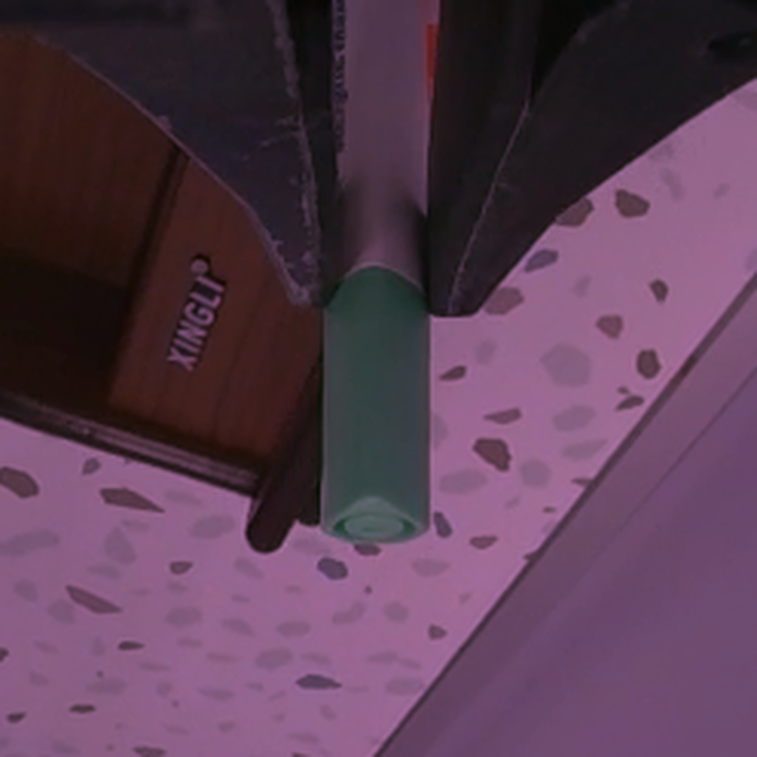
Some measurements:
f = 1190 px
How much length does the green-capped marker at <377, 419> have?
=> Maybe 0.03 meters.
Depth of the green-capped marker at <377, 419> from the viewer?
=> Its depth is about 0.13 meters.
